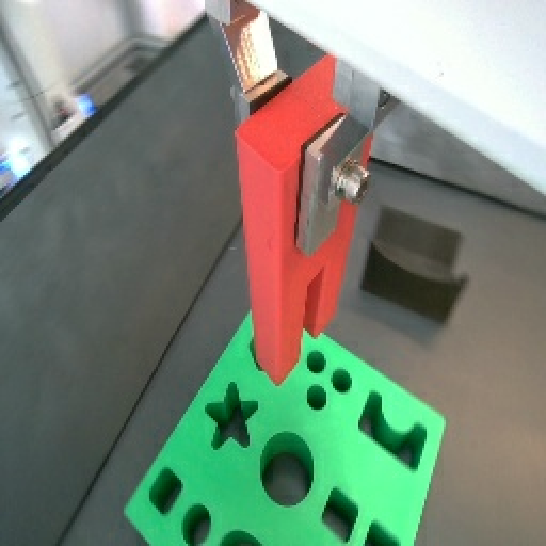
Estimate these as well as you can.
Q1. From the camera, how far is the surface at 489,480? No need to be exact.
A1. ~0.36 meters

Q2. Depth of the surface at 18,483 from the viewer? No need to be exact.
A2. ~0.32 meters

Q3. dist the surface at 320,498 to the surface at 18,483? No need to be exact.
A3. ~0.29 meters

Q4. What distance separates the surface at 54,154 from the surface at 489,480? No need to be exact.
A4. ~0.57 meters

